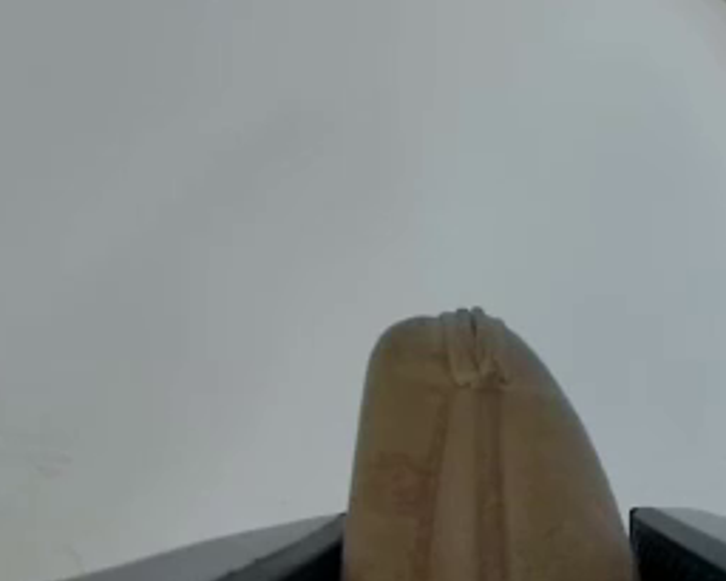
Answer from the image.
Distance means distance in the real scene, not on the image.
Give me the direct distance from point (650,242) to point (662,123).
11 inches

Find the depth of point (662,123).
25 inches

Pick the nearer of point (511,77) and point (233,83).
Point (233,83)

